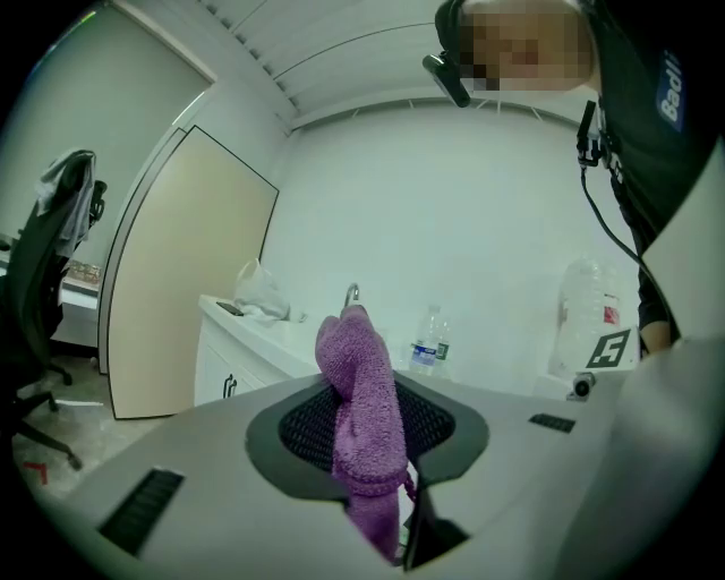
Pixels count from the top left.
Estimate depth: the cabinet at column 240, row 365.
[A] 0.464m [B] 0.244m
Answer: [A] 0.464m
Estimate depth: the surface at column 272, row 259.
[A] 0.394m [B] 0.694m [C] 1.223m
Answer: [C] 1.223m
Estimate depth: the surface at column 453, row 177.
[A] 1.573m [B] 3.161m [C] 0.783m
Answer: [C] 0.783m
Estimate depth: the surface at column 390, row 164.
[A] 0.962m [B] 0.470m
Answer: [A] 0.962m
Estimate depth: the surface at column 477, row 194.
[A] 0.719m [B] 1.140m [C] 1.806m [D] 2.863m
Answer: [A] 0.719m
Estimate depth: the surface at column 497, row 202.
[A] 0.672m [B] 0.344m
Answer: [A] 0.672m
